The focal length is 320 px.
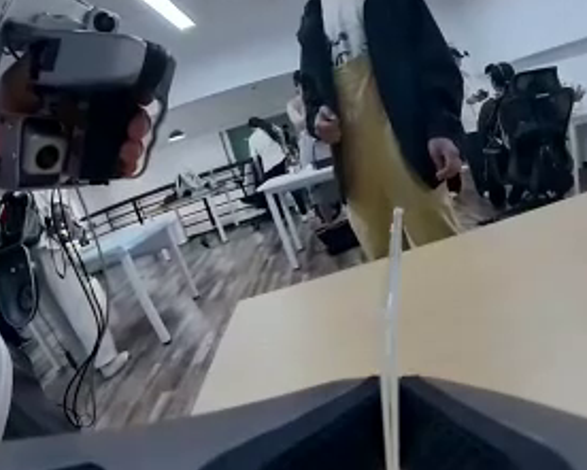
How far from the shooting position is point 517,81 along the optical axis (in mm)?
1505

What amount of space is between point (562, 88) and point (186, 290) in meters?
3.592

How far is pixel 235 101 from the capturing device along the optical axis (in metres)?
5.341

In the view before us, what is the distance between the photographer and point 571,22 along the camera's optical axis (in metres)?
2.016

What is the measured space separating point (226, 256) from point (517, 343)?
384.9cm

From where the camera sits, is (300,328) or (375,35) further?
(375,35)

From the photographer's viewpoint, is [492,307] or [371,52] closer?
[492,307]

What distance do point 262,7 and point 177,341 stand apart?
4827 millimetres

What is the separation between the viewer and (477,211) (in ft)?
8.419

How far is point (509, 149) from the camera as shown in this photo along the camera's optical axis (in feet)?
5.758

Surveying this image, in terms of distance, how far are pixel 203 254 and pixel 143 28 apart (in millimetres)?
3499

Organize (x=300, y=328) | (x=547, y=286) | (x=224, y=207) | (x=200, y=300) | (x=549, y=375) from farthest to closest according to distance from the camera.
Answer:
1. (x=224, y=207)
2. (x=200, y=300)
3. (x=300, y=328)
4. (x=547, y=286)
5. (x=549, y=375)

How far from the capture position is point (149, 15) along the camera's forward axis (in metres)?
4.127

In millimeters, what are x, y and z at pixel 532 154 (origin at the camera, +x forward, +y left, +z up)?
(1679, -1565, 556)

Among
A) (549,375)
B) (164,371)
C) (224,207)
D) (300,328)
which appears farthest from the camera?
(224,207)

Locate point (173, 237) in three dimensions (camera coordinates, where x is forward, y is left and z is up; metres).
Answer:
(2.873, 1.053, -0.021)

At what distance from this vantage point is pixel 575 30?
201.0cm

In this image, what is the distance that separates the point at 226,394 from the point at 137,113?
12.25 inches

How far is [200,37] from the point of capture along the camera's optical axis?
469.8 cm

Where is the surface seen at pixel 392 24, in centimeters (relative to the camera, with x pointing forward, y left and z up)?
(73.5, -23.5, 57.5)

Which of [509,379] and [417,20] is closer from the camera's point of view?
[509,379]

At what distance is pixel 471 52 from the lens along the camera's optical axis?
421.6 cm

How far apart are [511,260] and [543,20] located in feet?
13.028
